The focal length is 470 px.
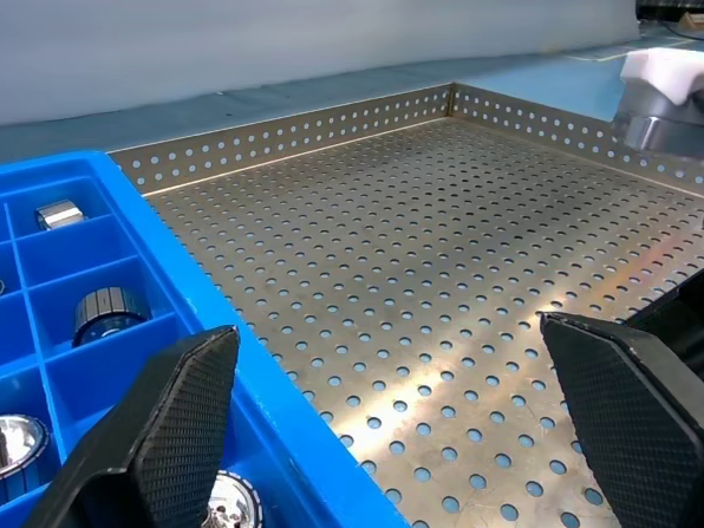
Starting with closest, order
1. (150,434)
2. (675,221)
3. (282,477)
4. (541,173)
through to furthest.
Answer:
1. (150,434)
2. (282,477)
3. (675,221)
4. (541,173)

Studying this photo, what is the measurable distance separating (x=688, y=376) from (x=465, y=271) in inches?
9.39

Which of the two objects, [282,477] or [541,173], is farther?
[541,173]

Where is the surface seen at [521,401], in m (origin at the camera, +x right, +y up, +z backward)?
(0.079, -0.064, -0.218)

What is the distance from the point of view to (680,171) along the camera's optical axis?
1.361 feet

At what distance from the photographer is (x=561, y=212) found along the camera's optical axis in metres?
0.376

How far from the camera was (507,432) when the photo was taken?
201 millimetres

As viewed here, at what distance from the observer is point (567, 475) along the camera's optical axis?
184 mm

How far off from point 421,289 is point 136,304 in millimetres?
161

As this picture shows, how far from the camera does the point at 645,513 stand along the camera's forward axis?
0.069 metres

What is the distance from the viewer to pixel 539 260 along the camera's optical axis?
1.048 feet

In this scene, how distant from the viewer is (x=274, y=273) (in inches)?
11.93

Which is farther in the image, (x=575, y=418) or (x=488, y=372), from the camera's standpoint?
(x=488, y=372)

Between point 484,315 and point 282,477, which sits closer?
point 282,477

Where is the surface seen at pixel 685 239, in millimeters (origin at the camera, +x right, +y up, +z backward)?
(244, 18, -340)

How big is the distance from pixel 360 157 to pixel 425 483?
353 millimetres

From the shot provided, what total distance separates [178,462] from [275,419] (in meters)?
0.063

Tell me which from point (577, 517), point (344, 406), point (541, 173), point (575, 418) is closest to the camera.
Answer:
point (575, 418)

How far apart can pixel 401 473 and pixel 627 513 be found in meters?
0.122

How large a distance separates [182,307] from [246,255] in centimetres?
13.8

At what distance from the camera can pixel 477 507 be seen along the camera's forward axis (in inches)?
6.83

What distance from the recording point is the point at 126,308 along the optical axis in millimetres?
208

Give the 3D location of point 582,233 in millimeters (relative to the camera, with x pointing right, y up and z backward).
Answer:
(173, 23, -350)
